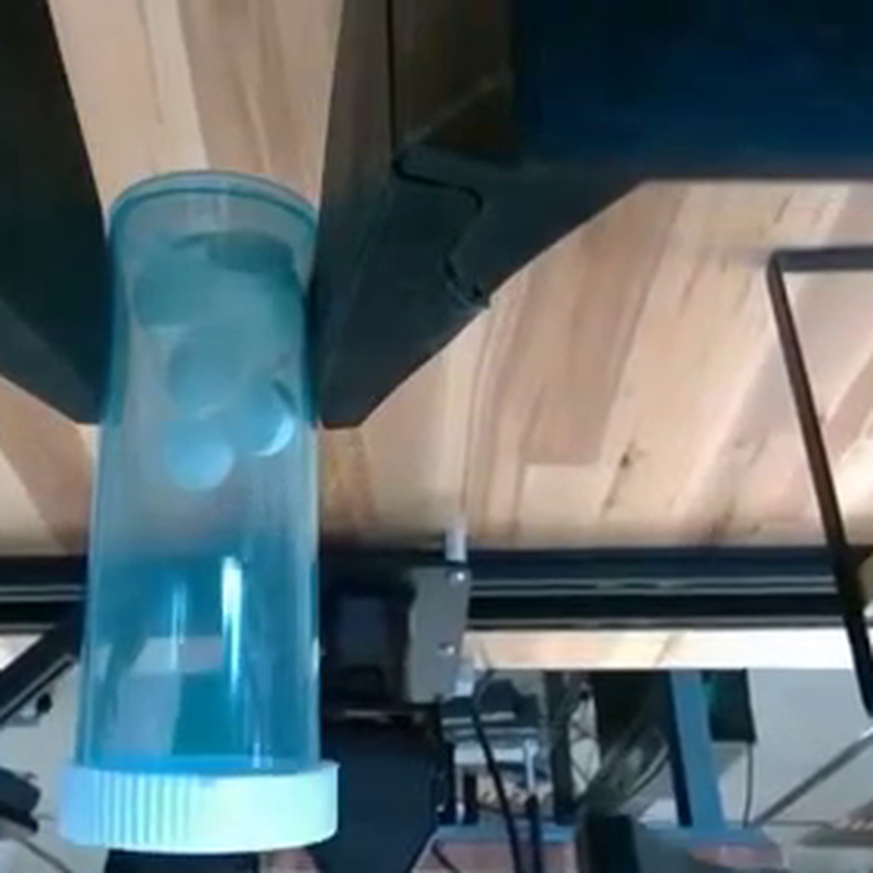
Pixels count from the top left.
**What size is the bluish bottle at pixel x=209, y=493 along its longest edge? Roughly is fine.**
I'd put the bluish bottle at pixel x=209, y=493 at 6 centimetres.

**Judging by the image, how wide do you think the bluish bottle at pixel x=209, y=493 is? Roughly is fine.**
I'd say 2 centimetres.

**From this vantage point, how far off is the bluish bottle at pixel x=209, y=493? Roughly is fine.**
It's roughly 9 centimetres from the lens.

